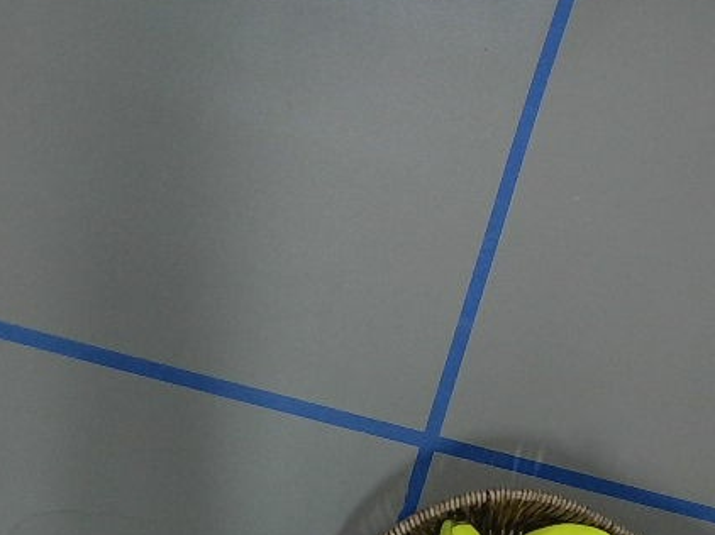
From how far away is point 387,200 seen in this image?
48.6 cm

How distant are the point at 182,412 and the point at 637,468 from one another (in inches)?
11.67

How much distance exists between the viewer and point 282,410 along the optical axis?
0.490m

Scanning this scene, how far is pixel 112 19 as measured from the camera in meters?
0.466

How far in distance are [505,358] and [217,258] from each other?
191 mm

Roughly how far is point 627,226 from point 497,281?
3.74 inches

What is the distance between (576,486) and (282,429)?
196 millimetres

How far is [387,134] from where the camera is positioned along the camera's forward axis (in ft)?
1.587

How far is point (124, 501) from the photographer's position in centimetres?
48.6

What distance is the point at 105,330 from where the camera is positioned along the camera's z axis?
0.478 m

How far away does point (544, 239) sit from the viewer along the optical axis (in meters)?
0.496

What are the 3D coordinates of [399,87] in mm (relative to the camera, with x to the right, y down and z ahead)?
(26, -112, 482)

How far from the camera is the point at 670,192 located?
501 millimetres

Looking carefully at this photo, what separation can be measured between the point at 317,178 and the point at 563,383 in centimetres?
20.6

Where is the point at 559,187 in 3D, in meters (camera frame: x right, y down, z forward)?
(0.131, -0.052, 0.495)

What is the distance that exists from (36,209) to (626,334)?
0.373 metres

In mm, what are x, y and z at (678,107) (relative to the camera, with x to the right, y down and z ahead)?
(211, -105, 498)

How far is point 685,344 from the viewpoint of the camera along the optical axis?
509mm
